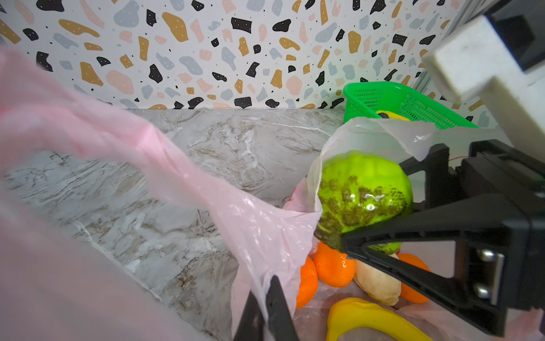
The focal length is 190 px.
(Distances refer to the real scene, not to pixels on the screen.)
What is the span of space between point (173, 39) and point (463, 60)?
562mm

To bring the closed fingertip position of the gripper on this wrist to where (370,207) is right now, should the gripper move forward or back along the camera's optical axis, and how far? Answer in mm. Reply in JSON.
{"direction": "forward", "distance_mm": 22}

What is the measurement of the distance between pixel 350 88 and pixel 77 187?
686 millimetres

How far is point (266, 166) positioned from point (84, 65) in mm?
488

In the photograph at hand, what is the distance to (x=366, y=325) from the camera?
0.807 feet

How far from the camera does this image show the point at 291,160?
0.47 m

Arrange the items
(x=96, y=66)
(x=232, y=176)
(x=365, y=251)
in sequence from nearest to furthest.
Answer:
1. (x=365, y=251)
2. (x=232, y=176)
3. (x=96, y=66)

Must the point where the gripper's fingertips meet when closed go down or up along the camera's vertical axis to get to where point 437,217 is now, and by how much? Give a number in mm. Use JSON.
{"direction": "up", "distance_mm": 32}

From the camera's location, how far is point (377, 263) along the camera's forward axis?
0.12m

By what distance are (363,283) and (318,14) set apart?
59.4 cm

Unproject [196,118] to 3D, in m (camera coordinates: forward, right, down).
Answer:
(0.524, -0.201, -0.150)

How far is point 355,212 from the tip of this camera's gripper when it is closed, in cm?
6.7

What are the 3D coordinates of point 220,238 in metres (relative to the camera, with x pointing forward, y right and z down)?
(0.323, -0.083, 0.097)

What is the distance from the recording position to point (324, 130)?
1.878ft

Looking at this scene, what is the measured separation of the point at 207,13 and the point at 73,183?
43.9 centimetres

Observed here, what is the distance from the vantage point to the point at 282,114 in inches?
23.65

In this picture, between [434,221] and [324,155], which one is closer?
[434,221]

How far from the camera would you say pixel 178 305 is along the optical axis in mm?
256

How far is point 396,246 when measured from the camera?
0.12m

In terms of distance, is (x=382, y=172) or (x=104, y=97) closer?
(x=382, y=172)

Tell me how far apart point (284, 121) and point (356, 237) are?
0.50 meters

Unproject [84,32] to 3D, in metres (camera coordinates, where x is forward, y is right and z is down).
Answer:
(0.415, -0.402, -0.296)

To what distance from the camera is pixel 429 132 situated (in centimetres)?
13.5

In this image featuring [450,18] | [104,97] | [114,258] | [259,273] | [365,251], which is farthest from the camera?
[450,18]

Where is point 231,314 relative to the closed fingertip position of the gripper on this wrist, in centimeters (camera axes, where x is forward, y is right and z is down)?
(16.2, -5.1, 12.3)

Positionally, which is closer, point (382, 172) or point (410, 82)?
point (382, 172)

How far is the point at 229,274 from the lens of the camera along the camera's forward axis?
28.9cm
